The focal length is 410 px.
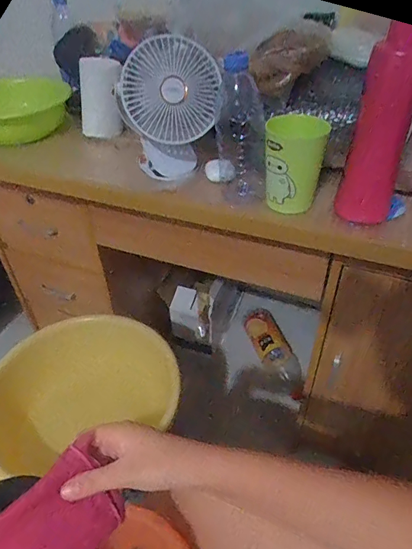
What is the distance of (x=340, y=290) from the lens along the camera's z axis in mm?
658

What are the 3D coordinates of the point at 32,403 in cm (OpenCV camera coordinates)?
(-37.4, 27.8, 88.3)

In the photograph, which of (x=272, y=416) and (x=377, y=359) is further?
(x=272, y=416)

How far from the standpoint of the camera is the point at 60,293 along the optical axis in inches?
41.29

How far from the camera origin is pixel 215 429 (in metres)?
1.27

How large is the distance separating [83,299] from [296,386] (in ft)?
2.30

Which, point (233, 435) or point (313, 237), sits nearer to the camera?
point (313, 237)

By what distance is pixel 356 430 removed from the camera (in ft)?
3.07

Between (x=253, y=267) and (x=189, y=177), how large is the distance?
19.4 cm

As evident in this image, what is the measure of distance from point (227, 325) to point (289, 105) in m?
0.79

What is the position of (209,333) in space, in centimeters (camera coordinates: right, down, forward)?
(1.0, 17.5, 121.8)

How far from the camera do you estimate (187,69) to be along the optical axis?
1.894 ft

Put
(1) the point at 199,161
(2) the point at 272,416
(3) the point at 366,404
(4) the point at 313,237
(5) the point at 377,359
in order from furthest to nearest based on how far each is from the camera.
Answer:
(2) the point at 272,416 > (3) the point at 366,404 > (5) the point at 377,359 > (1) the point at 199,161 > (4) the point at 313,237

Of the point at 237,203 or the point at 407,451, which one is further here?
the point at 407,451

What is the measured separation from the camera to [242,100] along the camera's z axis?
0.53 meters

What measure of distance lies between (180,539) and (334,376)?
44.1 cm

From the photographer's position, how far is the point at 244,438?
1253mm

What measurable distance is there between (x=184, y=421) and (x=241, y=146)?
37.83 inches

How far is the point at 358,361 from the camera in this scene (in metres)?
0.80

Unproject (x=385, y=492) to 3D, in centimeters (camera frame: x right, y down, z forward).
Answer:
(16.2, 19.6, 36.9)

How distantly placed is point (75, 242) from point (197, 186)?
37.8 centimetres

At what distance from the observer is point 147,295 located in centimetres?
124.9

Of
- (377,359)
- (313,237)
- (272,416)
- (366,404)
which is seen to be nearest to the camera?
(313,237)
